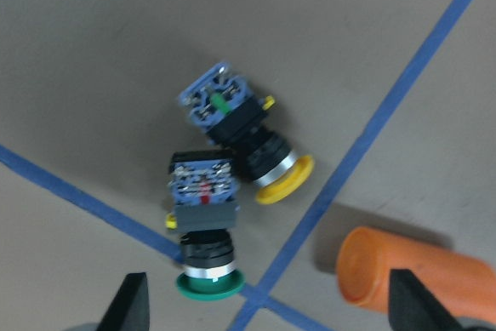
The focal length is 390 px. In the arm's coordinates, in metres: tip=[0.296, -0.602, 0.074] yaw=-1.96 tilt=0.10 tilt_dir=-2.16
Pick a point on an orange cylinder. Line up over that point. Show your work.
Orange cylinder: at (462, 281)
Where the gripper would land: (242, 215)
Offset right in the picture ≈ 0.120 m
Offset up in the picture ≈ -0.034 m
Picture right, in the arm's axes = (cos(yaw), sin(yaw)) = (cos(-1.96), sin(-1.96)) = (-0.379, -0.925)
Picture up, in the arm's axes = (-sin(yaw), cos(yaw)) = (0.925, -0.379)
Move = offset right * picture right + offset up * picture up = 0.120 * (-0.379, -0.925) + (-0.034) * (0.925, -0.379) = (-0.077, -0.098) m
New position = tip + move = (0.296, -0.602) + (-0.077, -0.098) = (0.219, -0.700) m
Length of the move = sqrt((-0.077)^2 + (-0.098)^2) = 0.125 m
Lined up already (within 0.02 m)? 0.125 >= 0.02, so no
